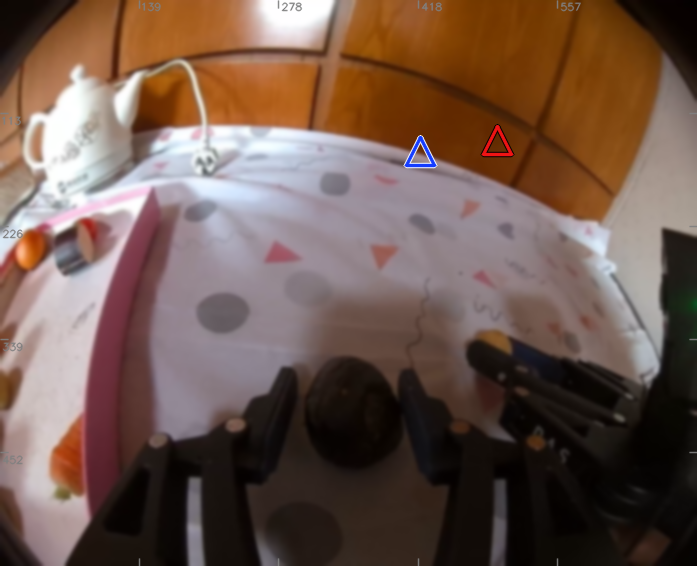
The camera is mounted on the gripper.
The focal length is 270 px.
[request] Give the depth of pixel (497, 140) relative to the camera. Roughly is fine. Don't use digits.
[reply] Thirty-five centimetres
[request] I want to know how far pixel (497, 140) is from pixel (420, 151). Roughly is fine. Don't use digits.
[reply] Fifteen centimetres
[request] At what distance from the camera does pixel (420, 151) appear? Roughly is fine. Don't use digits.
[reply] Thirty-eight centimetres
